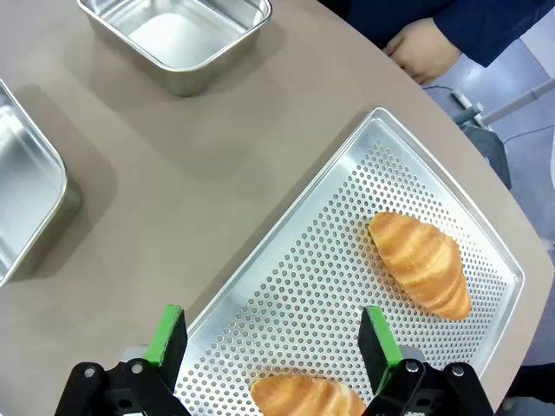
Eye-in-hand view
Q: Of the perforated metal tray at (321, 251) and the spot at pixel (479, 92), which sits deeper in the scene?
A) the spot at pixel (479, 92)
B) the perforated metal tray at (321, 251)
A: A) the spot at pixel (479, 92)
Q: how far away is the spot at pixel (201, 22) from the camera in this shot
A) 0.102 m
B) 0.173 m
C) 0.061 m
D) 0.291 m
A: D) 0.291 m
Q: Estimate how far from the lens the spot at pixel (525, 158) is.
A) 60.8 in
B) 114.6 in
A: A) 60.8 in
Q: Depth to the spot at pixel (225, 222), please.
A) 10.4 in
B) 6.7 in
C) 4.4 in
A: A) 10.4 in
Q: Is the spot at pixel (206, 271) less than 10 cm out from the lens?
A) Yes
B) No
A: B) No
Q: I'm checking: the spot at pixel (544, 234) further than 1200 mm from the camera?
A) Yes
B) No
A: A) Yes
